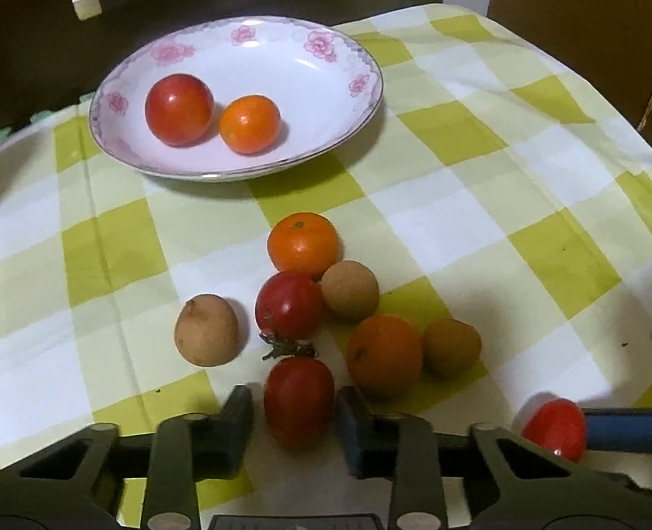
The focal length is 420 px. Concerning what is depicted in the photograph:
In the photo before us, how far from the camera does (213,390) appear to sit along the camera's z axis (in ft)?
0.56

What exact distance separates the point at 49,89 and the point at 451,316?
1.117 ft

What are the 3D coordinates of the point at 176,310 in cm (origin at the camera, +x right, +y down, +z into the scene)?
(-7.0, 2.1, 19.0)

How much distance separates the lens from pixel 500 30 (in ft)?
1.17

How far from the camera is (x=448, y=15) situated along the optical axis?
35.4cm

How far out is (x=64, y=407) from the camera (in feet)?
0.51

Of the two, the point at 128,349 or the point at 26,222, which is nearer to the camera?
the point at 128,349

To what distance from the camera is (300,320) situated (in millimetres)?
172

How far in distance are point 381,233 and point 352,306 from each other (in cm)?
5.6

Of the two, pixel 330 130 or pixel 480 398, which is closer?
pixel 480 398

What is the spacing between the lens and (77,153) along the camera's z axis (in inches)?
9.95

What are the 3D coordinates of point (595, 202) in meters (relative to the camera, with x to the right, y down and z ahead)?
(0.179, -0.045, 0.238)

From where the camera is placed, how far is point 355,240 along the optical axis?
0.714 ft

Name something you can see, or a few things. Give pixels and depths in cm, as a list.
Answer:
- plate (357, 51): 26.6 cm

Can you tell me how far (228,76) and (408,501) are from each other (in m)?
0.30

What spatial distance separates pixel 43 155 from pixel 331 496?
0.29 m

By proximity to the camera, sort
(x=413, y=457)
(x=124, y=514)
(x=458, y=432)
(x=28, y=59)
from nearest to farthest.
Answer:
(x=413, y=457), (x=124, y=514), (x=458, y=432), (x=28, y=59)

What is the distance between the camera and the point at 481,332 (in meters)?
0.19
